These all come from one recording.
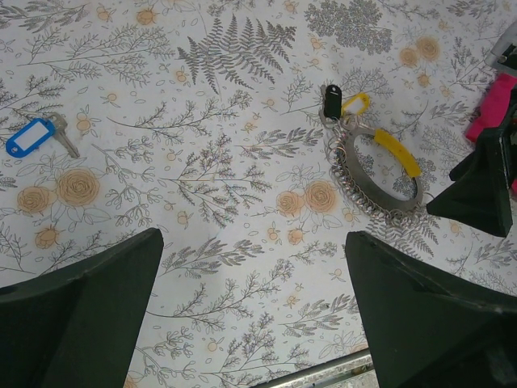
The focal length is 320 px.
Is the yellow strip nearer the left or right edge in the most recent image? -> Right
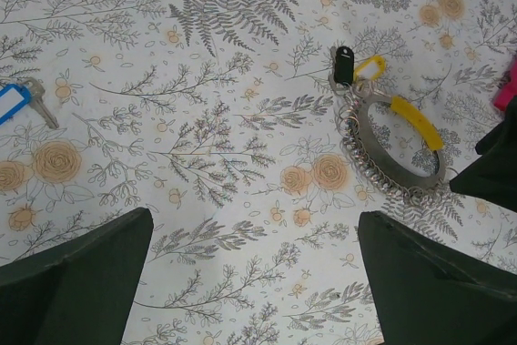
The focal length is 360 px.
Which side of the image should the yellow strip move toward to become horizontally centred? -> Left
